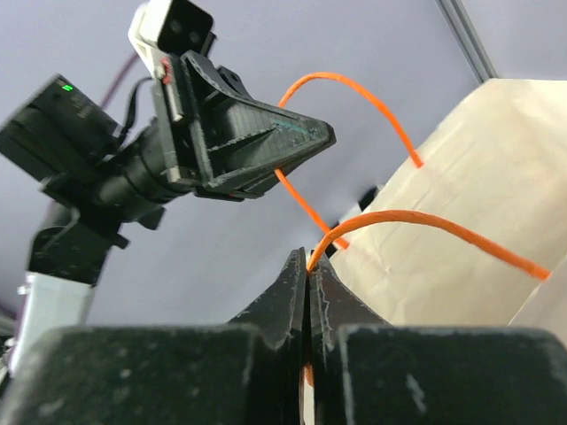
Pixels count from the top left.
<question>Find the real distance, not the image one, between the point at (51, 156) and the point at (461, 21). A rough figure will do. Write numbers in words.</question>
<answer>Eighty centimetres</answer>
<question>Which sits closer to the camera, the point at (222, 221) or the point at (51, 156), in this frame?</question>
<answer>The point at (51, 156)</answer>
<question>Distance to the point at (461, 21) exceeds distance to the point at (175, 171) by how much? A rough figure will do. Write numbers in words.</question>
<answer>Fifty-two centimetres</answer>
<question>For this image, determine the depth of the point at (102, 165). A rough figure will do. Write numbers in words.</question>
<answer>Thirty-one centimetres</answer>
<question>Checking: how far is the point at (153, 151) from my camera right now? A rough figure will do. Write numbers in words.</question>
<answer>Twenty-eight centimetres</answer>
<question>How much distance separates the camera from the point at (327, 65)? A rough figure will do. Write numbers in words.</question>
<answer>Seventy-three centimetres</answer>
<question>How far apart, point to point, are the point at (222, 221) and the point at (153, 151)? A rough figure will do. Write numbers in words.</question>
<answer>Fifty-one centimetres</answer>
